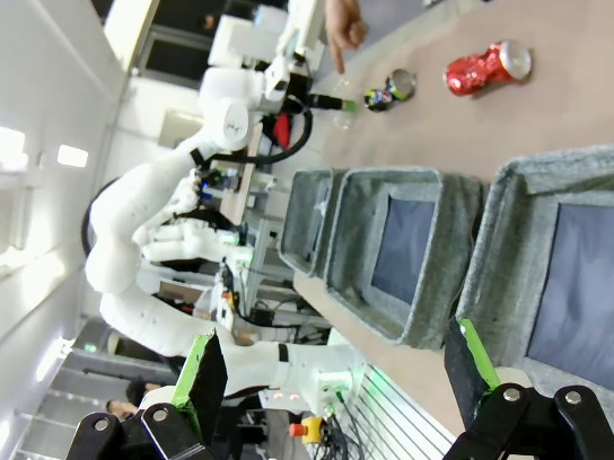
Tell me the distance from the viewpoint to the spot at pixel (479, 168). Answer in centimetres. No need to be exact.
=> 50 cm.
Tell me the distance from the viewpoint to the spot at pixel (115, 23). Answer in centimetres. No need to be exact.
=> 474 cm.
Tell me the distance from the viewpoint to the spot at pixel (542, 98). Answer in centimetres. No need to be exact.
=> 41 cm.
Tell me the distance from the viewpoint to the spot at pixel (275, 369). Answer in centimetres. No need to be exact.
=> 95 cm.
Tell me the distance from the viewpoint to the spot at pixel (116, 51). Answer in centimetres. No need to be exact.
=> 481 cm.
